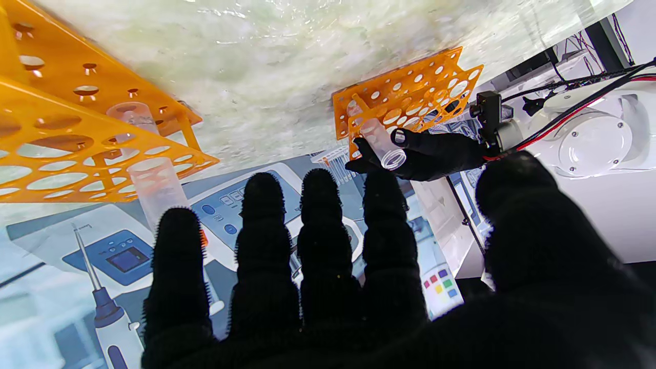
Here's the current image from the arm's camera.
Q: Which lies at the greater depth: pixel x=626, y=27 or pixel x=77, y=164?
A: pixel x=626, y=27
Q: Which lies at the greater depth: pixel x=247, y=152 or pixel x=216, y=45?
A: pixel x=247, y=152
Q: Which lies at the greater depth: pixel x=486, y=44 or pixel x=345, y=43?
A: pixel x=486, y=44
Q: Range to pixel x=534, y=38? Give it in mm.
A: 566
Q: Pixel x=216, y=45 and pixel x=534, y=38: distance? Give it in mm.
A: 657
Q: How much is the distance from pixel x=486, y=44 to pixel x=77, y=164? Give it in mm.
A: 562
